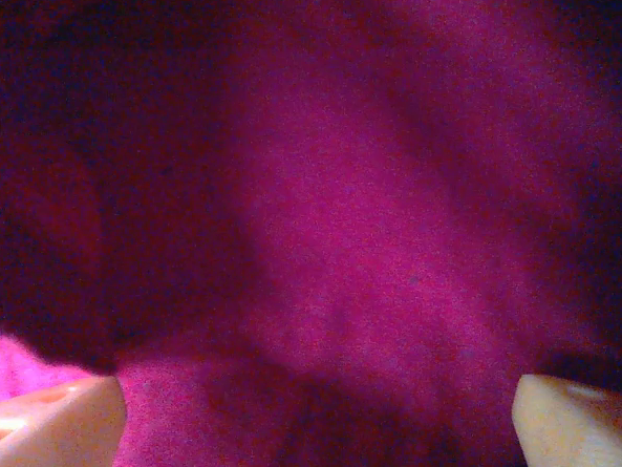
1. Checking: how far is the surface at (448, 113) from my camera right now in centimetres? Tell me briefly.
Somewhere near 14.1 centimetres.
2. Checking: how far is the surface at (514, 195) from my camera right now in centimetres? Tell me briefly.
Somewhere near 13.2 centimetres.
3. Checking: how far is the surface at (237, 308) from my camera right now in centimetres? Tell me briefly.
Somewhere near 12.5 centimetres.
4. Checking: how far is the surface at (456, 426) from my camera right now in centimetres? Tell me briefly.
Somewhere near 11.4 centimetres.
